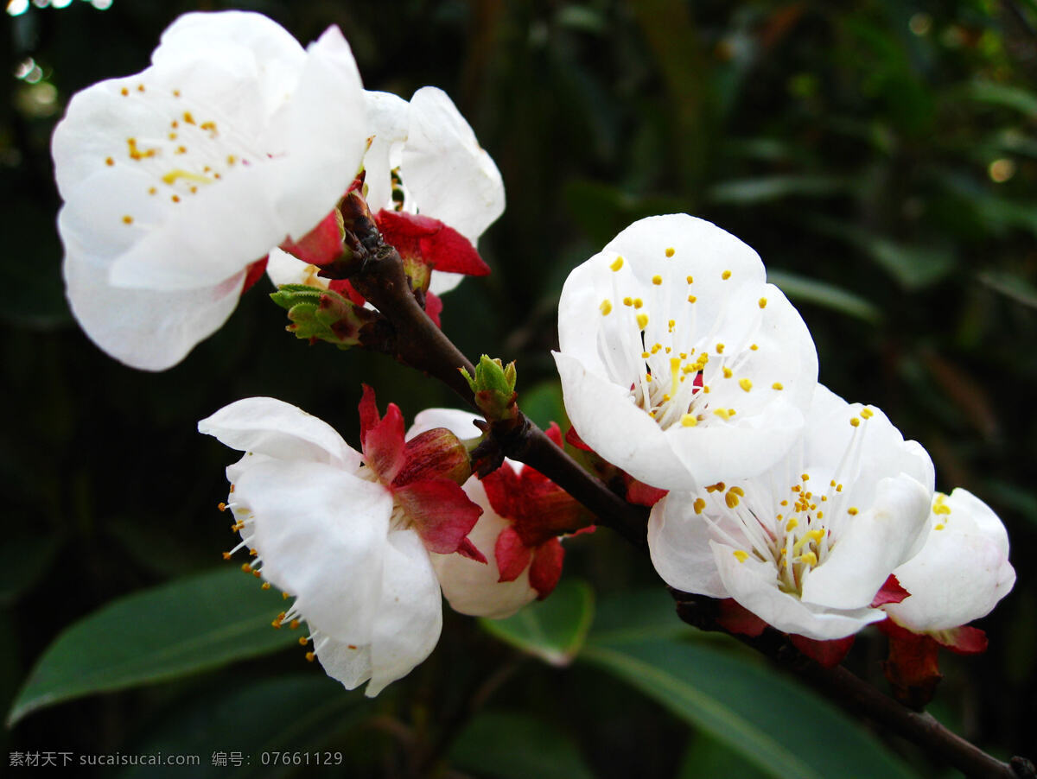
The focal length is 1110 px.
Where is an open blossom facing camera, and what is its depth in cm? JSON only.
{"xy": [198, 176], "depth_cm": 7.5}
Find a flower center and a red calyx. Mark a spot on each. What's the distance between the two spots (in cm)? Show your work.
Flower center: pixel (787, 515), depth ~ 8.3 cm
Red calyx: pixel (421, 478), depth ~ 7.5 cm
Gap in the image plane ~ 2.7 cm
Depth gap = 8.3 - 7.5 = 0.8 cm
Straight-line distance = sqrt(gap in the image plane**2 + depth gap**2) = sqrt(2.7**2 + 0.8**2) = 2.8 cm
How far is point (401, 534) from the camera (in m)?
0.076
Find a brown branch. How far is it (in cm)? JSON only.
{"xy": [447, 369], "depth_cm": 7.5}
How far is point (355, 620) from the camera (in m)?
0.070
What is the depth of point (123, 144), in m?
0.075
